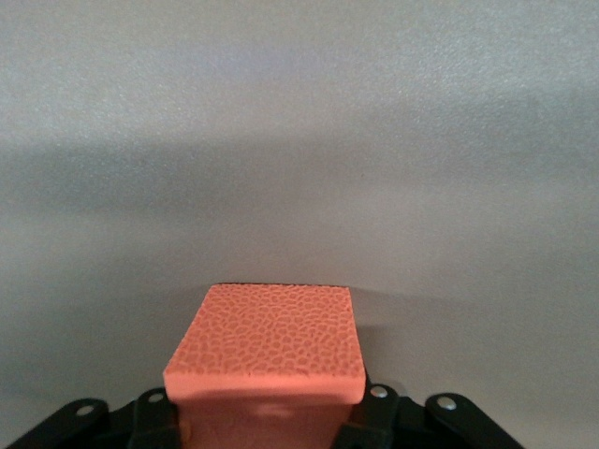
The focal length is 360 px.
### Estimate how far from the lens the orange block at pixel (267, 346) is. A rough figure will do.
5 in.

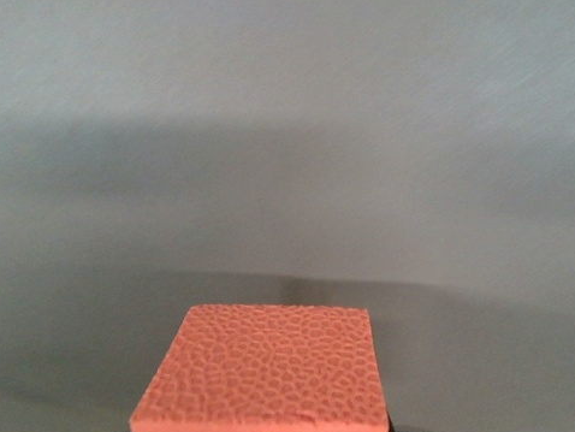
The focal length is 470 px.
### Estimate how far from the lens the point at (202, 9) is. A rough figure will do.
7 in.

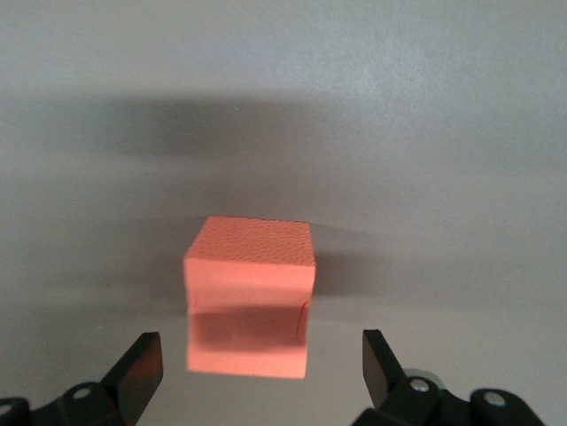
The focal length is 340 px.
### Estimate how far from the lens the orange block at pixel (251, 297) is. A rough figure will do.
6 in.

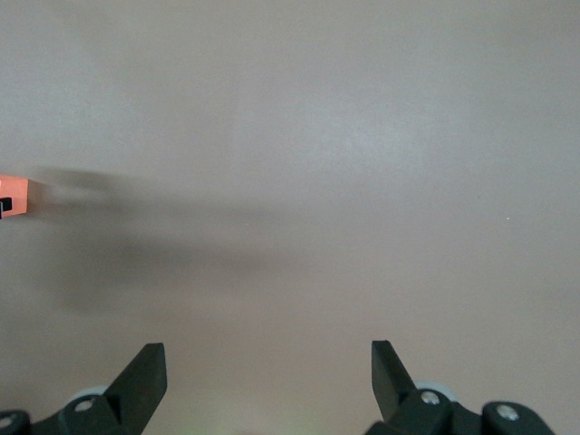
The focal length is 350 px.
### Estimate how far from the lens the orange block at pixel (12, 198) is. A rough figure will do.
24 in.

